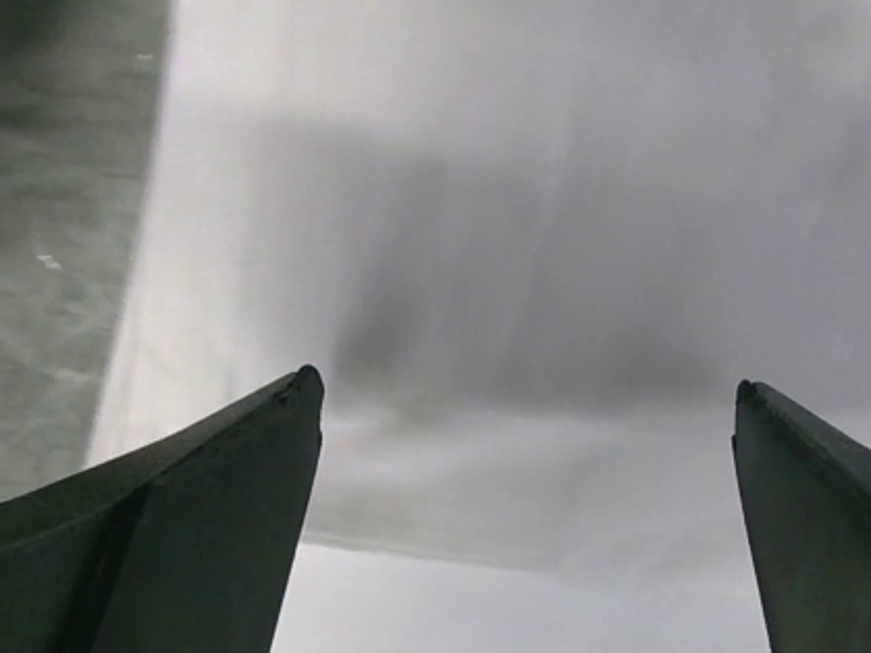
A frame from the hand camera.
How far is the fingertip position from the cloth located at [535, 148]? (Unit: centimeters) -> 4.5 cm.
